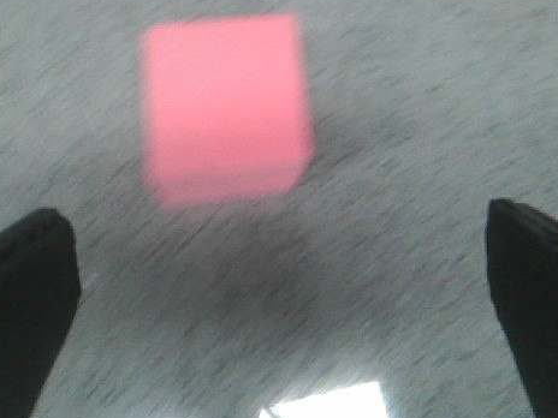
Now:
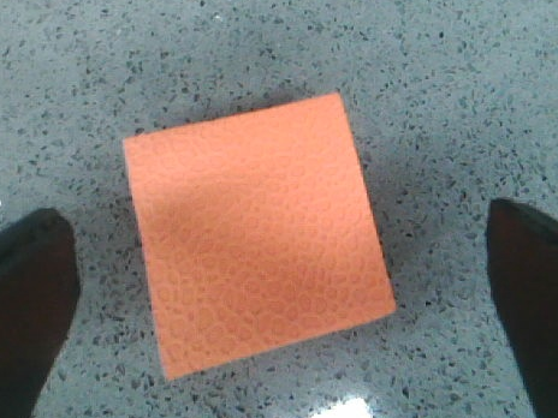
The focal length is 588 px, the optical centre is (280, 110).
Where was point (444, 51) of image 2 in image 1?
out of view
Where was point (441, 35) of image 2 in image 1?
out of view
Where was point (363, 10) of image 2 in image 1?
out of view
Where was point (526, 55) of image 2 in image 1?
out of view
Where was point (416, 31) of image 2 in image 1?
out of view
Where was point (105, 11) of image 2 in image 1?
out of view
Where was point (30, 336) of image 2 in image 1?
on the gripper
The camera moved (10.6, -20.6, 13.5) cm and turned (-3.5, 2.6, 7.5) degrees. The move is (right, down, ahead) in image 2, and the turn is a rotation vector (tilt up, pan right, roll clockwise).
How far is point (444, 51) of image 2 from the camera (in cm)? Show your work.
In image 1: out of view, so can't triangulate
Depth ≈ 23.4 cm
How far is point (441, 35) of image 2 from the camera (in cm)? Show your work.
In image 1: out of view, so can't triangulate
Depth ≈ 23.6 cm
